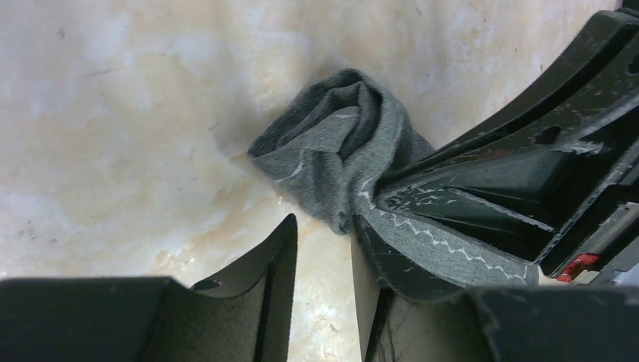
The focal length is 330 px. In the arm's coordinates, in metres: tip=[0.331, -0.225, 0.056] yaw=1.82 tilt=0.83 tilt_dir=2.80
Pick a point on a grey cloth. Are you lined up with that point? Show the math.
Grey cloth: pixel (342, 139)
Spot straight below the gripper: (300, 209)
Gap right in the picture ~ 0.012 m
Gap up in the picture ~ 0.037 m
Picture right, in the arm's axes = (cos(yaw), sin(yaw)) = (cos(1.82), sin(1.82)) = (-0.247, 0.969)
Picture up, in the arm's axes = (-sin(yaw), cos(yaw)) = (-0.969, -0.247)
Move = gap right * picture right + gap up * picture up = 0.012 * (-0.247, 0.969) + 0.037 * (-0.969, -0.247) = (-0.039, 0.002) m
New position = tip + move = (0.331, -0.225) + (-0.039, 0.002) = (0.292, -0.223) m
Distance to move = sqrt((-0.039)**2 + 0.002**2) = 0.039 m
Lined up (within 0.02 m)? 0.039 >= 0.02, so no
